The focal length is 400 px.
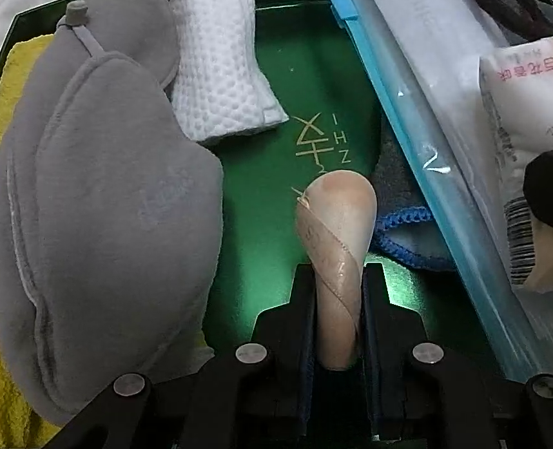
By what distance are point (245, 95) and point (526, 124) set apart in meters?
0.101

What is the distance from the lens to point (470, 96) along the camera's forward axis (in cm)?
11.3

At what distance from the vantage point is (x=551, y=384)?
2.34 inches

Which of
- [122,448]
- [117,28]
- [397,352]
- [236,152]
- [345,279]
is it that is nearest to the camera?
[122,448]

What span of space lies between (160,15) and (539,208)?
147 mm

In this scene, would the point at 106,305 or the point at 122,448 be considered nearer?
the point at 122,448

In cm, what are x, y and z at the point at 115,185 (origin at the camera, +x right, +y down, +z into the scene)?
(-4.4, -0.9, 10.0)

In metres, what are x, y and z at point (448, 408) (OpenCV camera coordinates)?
(0.028, 0.033, 0.059)

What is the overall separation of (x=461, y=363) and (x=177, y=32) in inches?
5.93

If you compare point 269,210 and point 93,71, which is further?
point 269,210

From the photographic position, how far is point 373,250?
0.139m

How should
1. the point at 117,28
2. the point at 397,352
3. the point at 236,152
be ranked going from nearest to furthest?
the point at 397,352 < the point at 117,28 < the point at 236,152

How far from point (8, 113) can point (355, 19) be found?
0.143 m

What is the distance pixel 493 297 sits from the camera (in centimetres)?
10.3

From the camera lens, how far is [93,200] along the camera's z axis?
95 mm

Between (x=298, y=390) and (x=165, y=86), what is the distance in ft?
0.388

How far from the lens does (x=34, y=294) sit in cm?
8.4

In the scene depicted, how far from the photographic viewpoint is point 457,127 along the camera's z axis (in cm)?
11.3

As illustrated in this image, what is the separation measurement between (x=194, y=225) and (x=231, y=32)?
0.269ft

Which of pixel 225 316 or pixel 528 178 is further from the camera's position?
pixel 225 316

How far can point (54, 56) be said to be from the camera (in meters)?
0.108

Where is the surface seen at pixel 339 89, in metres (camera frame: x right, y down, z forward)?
(0.027, -0.060, 0.167)

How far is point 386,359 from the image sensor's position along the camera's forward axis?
7.8 centimetres
